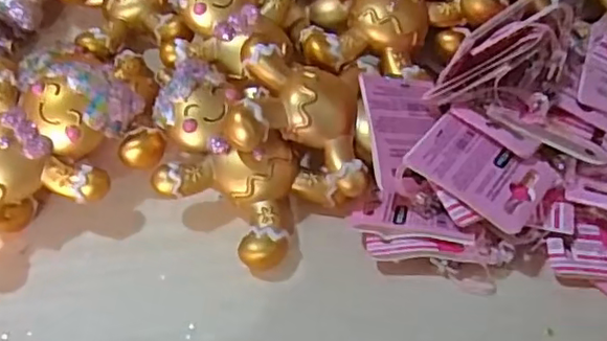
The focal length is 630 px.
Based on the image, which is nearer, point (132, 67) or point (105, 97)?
point (105, 97)

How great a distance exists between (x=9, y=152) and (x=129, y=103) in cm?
6.3

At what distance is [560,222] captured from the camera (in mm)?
304

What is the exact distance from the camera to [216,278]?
31.6cm

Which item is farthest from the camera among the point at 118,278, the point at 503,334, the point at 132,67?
the point at 132,67

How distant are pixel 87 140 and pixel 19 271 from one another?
7.6 centimetres

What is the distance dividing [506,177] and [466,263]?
0.149ft

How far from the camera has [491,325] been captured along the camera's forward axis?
11.55 inches

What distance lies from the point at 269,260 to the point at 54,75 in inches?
5.75

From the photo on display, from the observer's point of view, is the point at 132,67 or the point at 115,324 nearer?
the point at 115,324

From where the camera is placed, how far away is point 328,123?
1.048 ft

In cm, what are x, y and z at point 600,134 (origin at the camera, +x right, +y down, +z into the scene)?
(14.7, -1.8, 31.1)

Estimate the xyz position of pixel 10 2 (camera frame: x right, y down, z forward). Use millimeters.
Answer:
(-195, -112, 419)

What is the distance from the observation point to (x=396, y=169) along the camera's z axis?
11.87 inches

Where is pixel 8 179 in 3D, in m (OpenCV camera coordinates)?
(-0.146, 0.004, 0.311)

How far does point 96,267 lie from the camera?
327mm

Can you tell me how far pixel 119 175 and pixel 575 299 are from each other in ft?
0.82

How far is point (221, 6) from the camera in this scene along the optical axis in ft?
1.19

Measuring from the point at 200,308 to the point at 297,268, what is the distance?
5.1 centimetres

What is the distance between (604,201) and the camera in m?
0.30

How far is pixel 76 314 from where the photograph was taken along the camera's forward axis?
1.021 ft

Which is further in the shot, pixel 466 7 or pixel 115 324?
pixel 466 7

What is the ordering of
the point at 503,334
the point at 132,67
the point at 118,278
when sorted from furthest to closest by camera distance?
the point at 132,67 → the point at 118,278 → the point at 503,334
